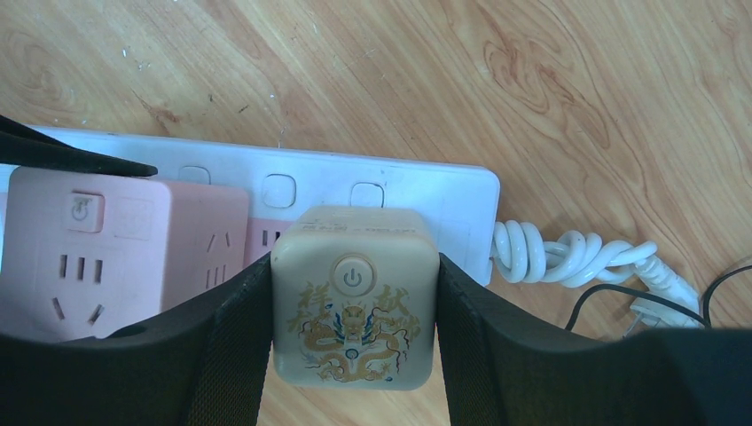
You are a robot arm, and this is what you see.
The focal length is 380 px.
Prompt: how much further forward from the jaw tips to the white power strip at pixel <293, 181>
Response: The white power strip at pixel <293, 181> lies ahead of the gripper tips, along the gripper axis, by 4.4 cm.

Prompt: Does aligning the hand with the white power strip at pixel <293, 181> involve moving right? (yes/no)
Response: no

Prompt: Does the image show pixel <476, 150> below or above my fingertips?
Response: Pixel <476, 150> appears above the fingertips in the image.

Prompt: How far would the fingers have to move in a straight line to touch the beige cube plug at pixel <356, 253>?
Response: Straight-line range from the fingertips to the beige cube plug at pixel <356, 253>: 2.9 cm.

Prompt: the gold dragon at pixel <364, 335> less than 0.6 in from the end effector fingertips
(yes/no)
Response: no

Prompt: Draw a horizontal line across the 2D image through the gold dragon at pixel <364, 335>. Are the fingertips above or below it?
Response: In the 2D image, the fingertips are above the gold dragon at pixel <364, 335>.

